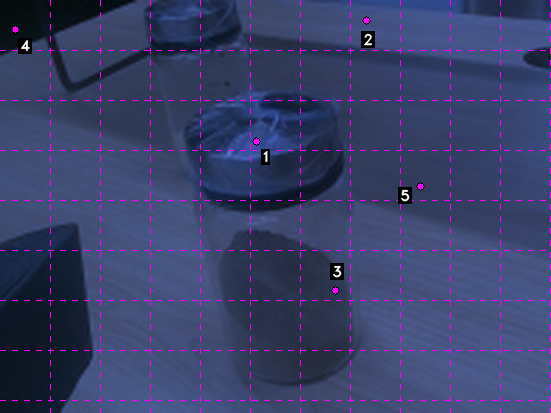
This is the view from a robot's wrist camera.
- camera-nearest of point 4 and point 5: Point 5
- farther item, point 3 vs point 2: Point 2
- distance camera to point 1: 22 cm
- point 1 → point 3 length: 7 cm
